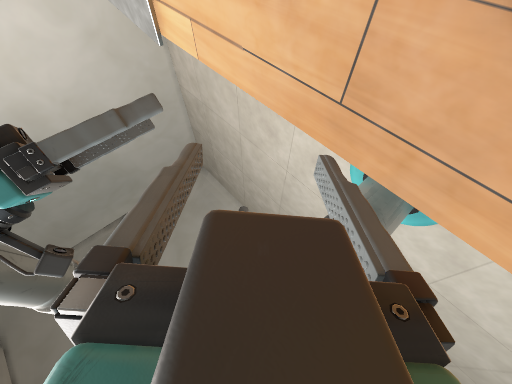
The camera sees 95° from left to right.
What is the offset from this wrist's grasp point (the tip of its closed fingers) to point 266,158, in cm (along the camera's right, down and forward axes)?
(9.0, -27.3, 188.9)

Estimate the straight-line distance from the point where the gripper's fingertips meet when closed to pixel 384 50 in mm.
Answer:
169

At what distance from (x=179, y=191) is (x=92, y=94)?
2.578m

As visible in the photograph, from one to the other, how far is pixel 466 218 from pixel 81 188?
3.173 m

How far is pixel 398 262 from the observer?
0.085m

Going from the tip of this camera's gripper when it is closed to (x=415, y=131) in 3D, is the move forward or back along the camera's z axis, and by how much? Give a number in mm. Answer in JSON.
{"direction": "forward", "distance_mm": 73}

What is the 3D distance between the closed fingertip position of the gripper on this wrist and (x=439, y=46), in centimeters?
17.5

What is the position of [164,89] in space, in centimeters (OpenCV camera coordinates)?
(-98.6, -110.5, 251.0)

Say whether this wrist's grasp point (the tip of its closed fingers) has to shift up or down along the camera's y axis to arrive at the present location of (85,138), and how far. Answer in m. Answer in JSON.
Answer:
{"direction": "up", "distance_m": 0.020}

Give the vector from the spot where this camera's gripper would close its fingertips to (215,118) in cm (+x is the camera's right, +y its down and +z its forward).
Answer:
(-41.7, -72.8, 221.3)

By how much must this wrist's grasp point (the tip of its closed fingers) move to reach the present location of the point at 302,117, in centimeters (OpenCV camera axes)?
(6.7, -8.9, 18.5)

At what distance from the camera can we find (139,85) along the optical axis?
2308 mm

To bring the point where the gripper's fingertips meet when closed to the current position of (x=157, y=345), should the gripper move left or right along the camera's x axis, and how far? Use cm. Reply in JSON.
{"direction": "left", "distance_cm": 2.3}

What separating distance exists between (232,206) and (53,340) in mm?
2431

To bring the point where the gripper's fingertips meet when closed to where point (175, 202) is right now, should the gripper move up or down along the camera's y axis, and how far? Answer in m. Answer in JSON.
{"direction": "down", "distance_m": 0.028}

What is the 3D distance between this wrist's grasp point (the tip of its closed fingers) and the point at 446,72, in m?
0.176

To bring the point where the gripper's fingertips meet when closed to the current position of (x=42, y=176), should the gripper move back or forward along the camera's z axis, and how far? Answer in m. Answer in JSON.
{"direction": "forward", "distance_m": 0.022}

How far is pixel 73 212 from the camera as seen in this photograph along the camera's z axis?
2697 millimetres

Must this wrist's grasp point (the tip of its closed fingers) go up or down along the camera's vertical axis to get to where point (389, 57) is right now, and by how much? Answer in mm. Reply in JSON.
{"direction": "up", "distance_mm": 103}

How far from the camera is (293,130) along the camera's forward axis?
156.2 centimetres
